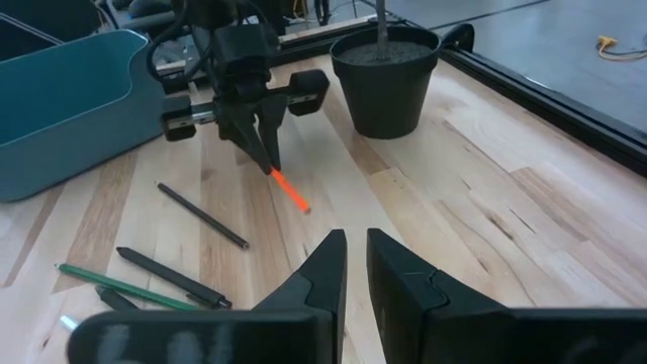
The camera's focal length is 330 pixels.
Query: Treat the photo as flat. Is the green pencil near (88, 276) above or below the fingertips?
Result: In the photo, the green pencil near (88, 276) is below the fingertips.
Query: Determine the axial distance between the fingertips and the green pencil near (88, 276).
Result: Looks like 14.9 cm.
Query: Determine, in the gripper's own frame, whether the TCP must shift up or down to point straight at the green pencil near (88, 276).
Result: To aim directly at the green pencil near (88, 276), the end effector must shift, in its own frame, down.
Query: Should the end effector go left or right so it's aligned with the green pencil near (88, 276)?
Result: left
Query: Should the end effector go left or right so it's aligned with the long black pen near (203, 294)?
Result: Should be left.
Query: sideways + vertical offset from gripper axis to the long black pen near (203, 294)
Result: It's 10.6 cm left and 11.8 cm down in the gripper's frame.
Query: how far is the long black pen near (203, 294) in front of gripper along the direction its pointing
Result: Still 11.6 cm.
